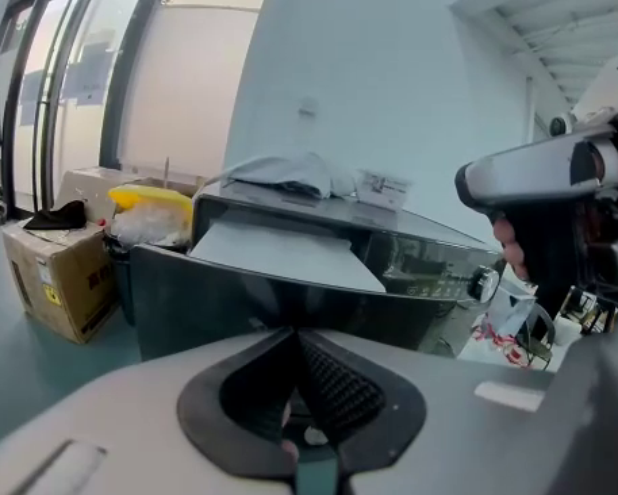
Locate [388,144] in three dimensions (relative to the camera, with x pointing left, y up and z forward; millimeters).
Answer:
(-458, 574, 1038)

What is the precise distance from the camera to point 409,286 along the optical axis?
267 mm

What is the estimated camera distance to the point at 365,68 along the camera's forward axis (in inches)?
33.58

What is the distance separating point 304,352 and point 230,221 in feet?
0.544

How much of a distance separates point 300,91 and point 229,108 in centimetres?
51.1

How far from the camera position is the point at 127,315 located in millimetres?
771

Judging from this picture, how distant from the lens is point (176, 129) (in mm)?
1041

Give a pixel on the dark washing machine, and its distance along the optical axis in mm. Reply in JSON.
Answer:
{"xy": [264, 296], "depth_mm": 116}

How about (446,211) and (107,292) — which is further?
(446,211)

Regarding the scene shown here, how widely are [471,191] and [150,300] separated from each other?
20.1cm

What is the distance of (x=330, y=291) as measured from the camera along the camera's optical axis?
0.392 feet

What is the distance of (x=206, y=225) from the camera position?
0.213 metres

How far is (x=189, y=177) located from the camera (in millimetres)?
1214

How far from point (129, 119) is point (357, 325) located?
1.735m

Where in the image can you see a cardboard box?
(61, 275)

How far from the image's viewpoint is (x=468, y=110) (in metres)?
1.036

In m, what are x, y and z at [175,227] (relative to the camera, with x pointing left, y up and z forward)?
(0.542, 0.073, 0.729)

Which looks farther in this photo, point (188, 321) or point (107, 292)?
point (107, 292)

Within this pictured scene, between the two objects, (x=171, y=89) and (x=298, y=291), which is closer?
(x=298, y=291)
